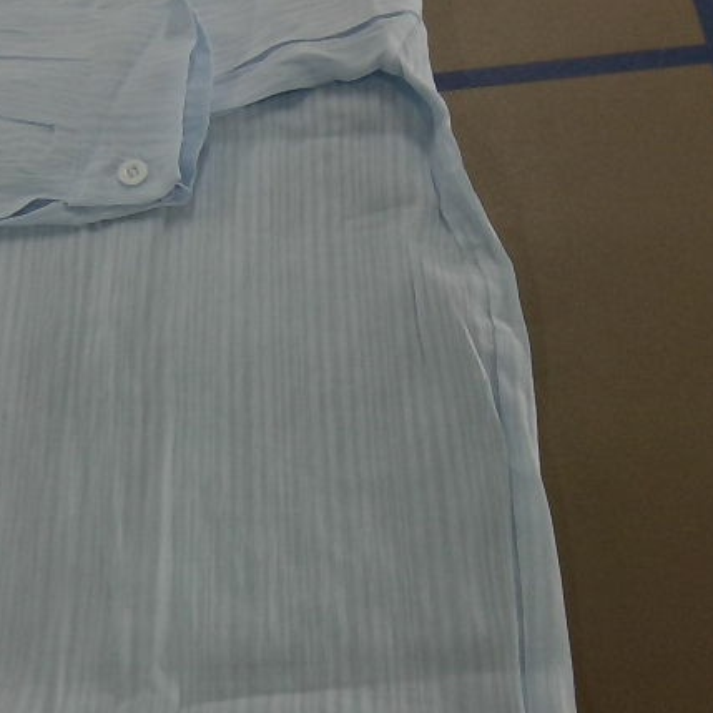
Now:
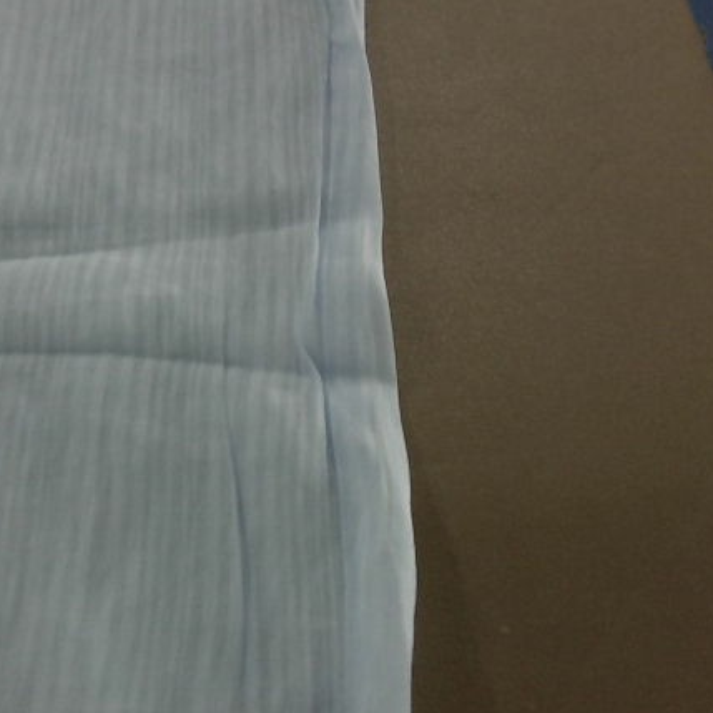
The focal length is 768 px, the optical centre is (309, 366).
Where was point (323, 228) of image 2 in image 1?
[524, 681]
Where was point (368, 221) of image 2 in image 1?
[562, 677]
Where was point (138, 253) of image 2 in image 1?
[366, 694]
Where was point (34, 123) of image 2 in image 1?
[259, 550]
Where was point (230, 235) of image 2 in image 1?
[442, 679]
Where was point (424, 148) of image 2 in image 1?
[601, 587]
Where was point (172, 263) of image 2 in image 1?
[397, 709]
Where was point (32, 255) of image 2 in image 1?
[275, 692]
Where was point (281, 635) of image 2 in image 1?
out of view
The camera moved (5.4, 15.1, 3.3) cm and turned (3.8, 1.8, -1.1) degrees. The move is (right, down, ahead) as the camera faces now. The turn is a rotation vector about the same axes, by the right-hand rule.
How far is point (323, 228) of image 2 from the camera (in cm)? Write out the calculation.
Same point in image 1: (524, 681)
Lens distortion: small
Without the rotation = (524, 681) rotated by (-3.8, -1.8, 1.1) degrees = (498, 743)
Disparity in y = 743 − 228 = 515 px
Pixels from centre = 743 − 366 = 377 px
Depth = (focal length × move down − pixels from centre × move ahead) ÷ disparity = (768 × 15.1 − 377 × 3.3) ÷ 515 = (11596.8 − 1244.1) ÷ 515 = 10352.7 ÷ 515 = 20.1 cm
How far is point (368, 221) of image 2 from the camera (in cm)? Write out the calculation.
Same point in image 1: (562, 677)
Lens distortion: small
Without the rotation = (562, 677) rotated by (-3.8, -1.8, 1.1) degrees = (536, 739)
Disparity in y = 739 − 221 = 518 px
Pixels from centre = 739 − 366 = 373 px
Depth = (focal length × move down − pixels from centre × move ahead) ÷ disparity = (768 × 15.1 − 373 × 3.3) ÷ 518 = (11596.8 − 1230.9) ÷ 518 = 10365.9 ÷ 518 = 20.0 cm
